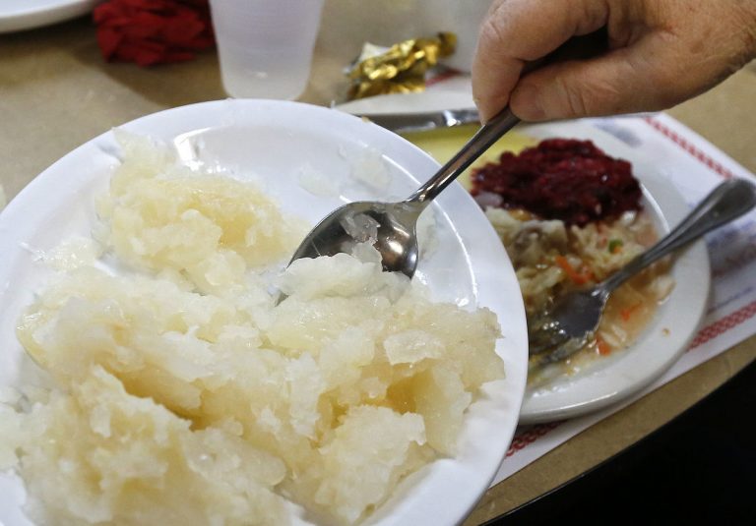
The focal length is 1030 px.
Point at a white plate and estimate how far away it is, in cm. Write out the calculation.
Position in the image: (668, 317)
Endpoints: (465, 92), (660, 376)
Size in pixels = sqrt((660 - 465)^2 + (376 - 92)^2) = 345 px
True size ≈ 20.5 cm
Depth = focal length * true size / size in pixels = 1030 * 20.5 / 345 = 61.2 cm
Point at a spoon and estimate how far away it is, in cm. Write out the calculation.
Position in the image: (400, 213)
Endpoints: (289, 263), (518, 121)
Size in pixels = sqrt((518 - 289)^2 + (263 - 121)^2) = 269 px
True size ≈ 14.8 cm
Depth = focal length * true size / size in pixels = 1030 * 14.8 / 269 = 56.7 cm
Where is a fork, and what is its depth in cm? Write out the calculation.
Position in the image: (593, 299)
Endpoints: (528, 368), (750, 183)
Size in pixels = sqrt((750 - 528)^2 + (368 - 183)^2) = 289 px
True size ≈ 17.8 cm
Depth = focal length * true size / size in pixels = 1030 * 17.8 / 289 = 63.4 cm
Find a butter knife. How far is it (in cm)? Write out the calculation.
Position in the image: (423, 119)
Endpoints: (357, 116), (479, 117)
Size in pixels = sqrt((479 - 357)^2 + (117 - 116)^2) = 122 px
True size ≈ 8.3 cm
Depth = focal length * true size / size in pixels = 1030 * 8.3 / 122 = 70.1 cm
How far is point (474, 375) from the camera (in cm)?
49.9
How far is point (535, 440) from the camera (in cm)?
57.5
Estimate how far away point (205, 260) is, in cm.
53.1
